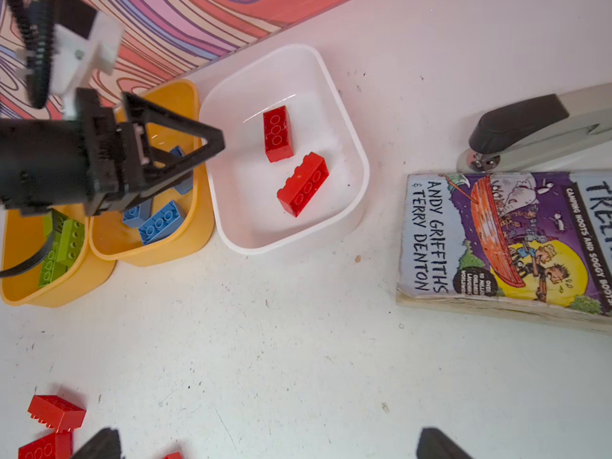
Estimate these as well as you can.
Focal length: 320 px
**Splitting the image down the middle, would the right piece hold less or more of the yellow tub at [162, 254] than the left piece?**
Less.

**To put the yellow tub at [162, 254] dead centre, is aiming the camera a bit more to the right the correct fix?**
No.

